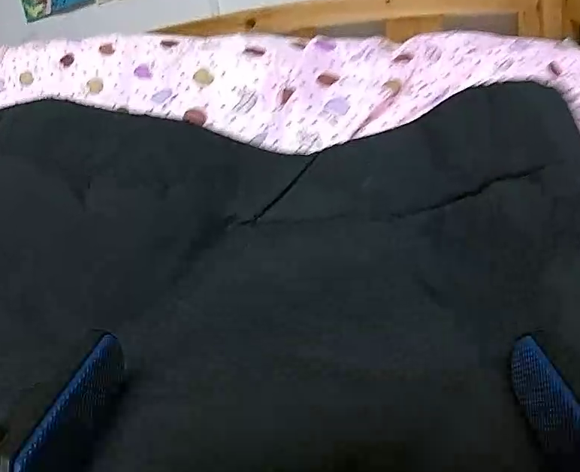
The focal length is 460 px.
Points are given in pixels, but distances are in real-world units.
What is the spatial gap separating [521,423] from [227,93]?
0.346 meters

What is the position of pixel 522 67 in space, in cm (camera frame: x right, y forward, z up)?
(19.1, 32.9, 13.7)

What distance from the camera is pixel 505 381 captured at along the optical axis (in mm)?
102

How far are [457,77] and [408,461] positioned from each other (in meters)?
0.321

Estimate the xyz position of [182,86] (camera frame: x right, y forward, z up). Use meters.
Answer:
(-0.095, 0.383, 0.130)

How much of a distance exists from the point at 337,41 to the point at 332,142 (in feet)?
0.504

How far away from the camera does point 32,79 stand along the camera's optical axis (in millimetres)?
401

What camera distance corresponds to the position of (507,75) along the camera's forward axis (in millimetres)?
326

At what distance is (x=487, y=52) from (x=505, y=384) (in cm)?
35.2

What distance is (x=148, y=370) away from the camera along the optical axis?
11.5cm

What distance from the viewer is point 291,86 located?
0.369 m

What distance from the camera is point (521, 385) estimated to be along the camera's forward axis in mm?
96

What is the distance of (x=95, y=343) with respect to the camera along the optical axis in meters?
0.099

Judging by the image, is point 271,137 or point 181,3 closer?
point 271,137

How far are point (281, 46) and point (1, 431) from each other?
1.326 feet

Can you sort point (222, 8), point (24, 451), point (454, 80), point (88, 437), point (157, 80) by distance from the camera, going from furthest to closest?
point (222, 8) > point (157, 80) > point (454, 80) > point (88, 437) > point (24, 451)

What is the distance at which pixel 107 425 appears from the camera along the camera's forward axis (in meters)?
0.096

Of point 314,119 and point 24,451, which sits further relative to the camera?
point 314,119

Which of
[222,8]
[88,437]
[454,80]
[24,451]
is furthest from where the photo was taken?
[222,8]

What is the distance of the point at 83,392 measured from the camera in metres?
0.088

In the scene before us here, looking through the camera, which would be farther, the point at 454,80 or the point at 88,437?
the point at 454,80

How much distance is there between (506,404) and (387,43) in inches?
14.87

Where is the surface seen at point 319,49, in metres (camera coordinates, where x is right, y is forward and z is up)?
(0.026, 0.403, 0.172)
